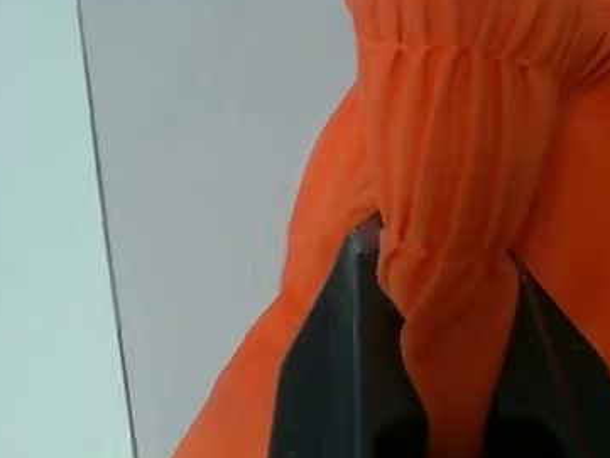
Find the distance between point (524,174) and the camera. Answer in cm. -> 6.1 centimeters
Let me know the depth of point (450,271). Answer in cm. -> 6.3 centimeters
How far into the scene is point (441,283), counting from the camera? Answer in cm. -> 6.3 centimeters
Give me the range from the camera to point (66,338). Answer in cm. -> 34.1 centimeters
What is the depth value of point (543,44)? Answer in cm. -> 5.8 centimeters
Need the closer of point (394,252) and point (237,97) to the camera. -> point (394,252)
